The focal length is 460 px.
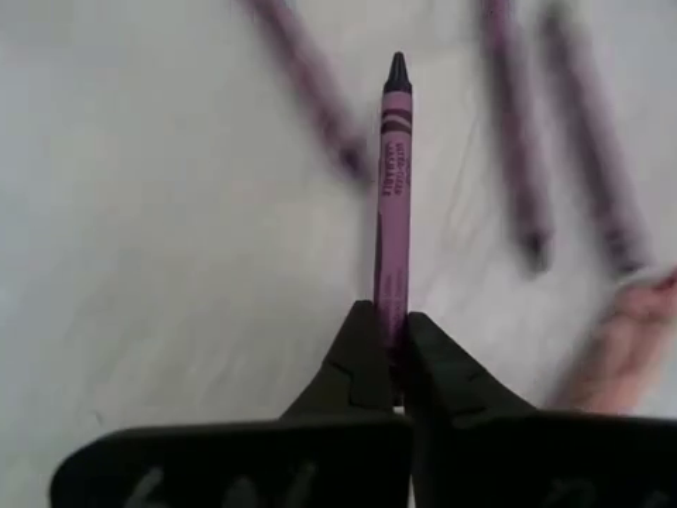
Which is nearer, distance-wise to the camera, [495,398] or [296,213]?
[495,398]

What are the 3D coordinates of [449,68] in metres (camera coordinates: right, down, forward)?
(0.036, -0.060, 0.146)

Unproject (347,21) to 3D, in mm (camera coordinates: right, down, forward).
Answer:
(3, -74, 145)

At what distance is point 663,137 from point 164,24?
16.6 cm

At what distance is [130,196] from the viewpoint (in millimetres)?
129

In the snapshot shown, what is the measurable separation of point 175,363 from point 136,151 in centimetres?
6.1

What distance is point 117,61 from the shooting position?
0.14 meters

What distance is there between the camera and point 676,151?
15.0cm

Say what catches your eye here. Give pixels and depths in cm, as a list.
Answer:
- purple crayon (395, 198): 10.8 cm

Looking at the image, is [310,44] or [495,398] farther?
[310,44]

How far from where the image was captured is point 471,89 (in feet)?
0.48

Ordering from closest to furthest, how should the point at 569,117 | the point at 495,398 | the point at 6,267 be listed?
the point at 495,398
the point at 6,267
the point at 569,117

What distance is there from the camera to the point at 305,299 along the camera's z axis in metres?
0.13

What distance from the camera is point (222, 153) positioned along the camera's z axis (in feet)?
0.44

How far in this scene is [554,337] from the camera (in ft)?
0.44

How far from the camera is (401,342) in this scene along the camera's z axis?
9.0 cm

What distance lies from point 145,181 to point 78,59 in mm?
42

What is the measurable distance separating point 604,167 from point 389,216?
0.09 m
